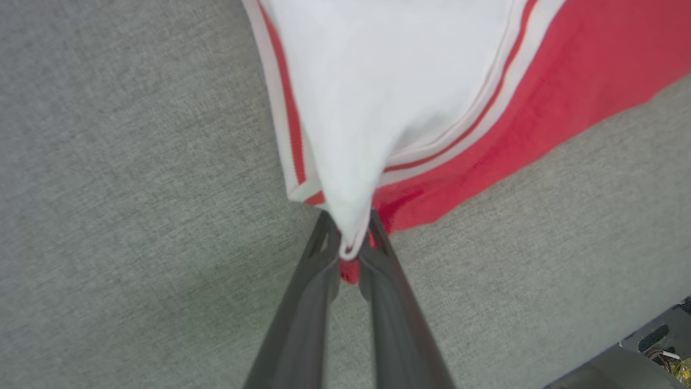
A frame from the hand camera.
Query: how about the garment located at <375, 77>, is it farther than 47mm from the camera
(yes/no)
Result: yes
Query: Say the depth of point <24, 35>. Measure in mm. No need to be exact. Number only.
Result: 85
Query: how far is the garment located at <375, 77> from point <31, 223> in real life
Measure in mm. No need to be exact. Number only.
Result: 130
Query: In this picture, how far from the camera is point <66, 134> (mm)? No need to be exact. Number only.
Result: 92
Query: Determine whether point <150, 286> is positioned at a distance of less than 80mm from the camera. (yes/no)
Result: no
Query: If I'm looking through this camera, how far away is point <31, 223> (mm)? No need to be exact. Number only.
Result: 95
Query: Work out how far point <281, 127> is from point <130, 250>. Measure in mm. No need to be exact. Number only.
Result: 69
